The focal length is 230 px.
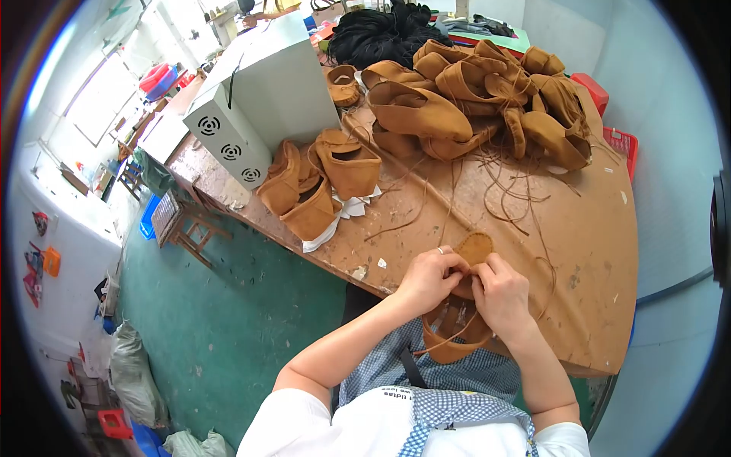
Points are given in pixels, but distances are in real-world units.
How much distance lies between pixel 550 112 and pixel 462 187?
1.252 feet

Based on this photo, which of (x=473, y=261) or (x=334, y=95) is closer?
(x=473, y=261)

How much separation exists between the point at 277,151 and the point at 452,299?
1.774 ft

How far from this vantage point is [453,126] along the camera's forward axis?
40.4 centimetres

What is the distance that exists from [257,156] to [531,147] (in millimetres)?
664

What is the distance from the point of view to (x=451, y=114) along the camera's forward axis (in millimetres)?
401

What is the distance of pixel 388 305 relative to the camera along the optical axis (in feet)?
1.04

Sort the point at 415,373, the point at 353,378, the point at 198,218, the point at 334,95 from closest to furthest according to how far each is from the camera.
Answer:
the point at 415,373 < the point at 353,378 < the point at 334,95 < the point at 198,218

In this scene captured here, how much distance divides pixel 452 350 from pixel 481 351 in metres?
0.20

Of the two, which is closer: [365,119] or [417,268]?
[417,268]

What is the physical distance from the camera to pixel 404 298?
310 mm

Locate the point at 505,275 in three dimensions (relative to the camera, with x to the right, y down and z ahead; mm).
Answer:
(180, 62, 273)

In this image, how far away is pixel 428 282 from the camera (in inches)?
12.17

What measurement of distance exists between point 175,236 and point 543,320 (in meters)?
1.56

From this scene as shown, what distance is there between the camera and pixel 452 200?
45.5 centimetres

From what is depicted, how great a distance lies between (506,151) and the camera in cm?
47.1

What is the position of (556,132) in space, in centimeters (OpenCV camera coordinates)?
(41.9, -22.0, 36.9)

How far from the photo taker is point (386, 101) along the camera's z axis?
1.544 feet

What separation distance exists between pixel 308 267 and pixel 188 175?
744 mm

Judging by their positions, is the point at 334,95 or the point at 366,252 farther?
the point at 334,95

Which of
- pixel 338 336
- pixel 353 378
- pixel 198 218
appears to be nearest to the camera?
pixel 338 336

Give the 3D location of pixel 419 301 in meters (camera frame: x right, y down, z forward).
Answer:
(0.066, 0.098, 0.304)

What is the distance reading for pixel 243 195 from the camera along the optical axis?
566 mm
